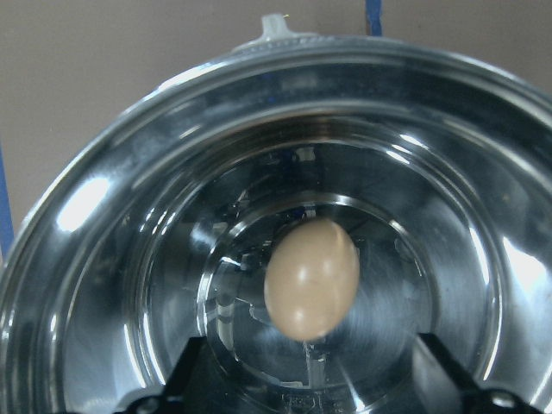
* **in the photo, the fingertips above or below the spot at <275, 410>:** above
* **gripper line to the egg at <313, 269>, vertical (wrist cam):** 2.4 cm up
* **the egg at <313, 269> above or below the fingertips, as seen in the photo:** above
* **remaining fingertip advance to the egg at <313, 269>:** 3.8 cm
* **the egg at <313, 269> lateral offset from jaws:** 0.4 cm right
